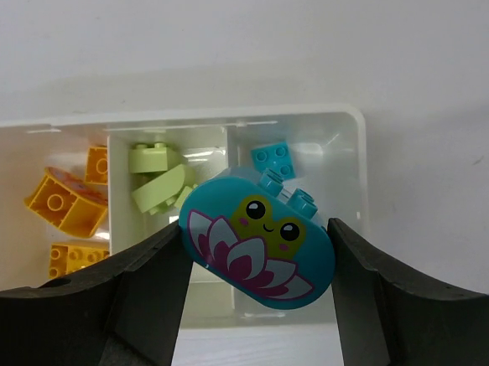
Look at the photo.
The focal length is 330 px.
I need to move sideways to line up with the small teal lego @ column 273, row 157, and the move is 0.2 in to the right.
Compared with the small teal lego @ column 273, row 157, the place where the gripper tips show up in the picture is lower.
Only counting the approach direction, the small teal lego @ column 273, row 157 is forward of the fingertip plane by 4.3 in.
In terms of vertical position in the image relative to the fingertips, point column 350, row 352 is further down.
